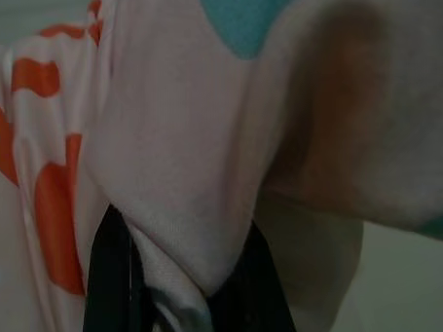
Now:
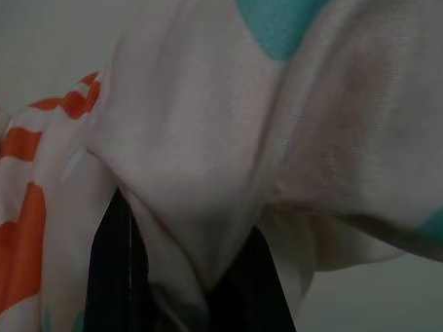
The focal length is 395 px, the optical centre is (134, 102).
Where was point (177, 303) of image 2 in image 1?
moved
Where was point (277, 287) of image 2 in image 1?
on the gripper
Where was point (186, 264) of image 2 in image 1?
moved
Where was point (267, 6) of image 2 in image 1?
moved
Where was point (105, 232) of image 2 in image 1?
on the gripper
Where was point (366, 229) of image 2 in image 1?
on the gripper
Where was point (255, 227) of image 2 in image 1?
on the gripper
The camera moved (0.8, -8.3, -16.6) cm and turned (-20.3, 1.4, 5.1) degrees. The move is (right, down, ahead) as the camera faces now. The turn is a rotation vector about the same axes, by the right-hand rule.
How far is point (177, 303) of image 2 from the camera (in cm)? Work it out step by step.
Same point in image 1: it moved, so can't triangulate
Depth ≈ 6.6 cm
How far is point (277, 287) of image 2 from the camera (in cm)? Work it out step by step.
Same point in image 1: it moves with the camera, so can't triangulate
Depth ≈ 6.3 cm
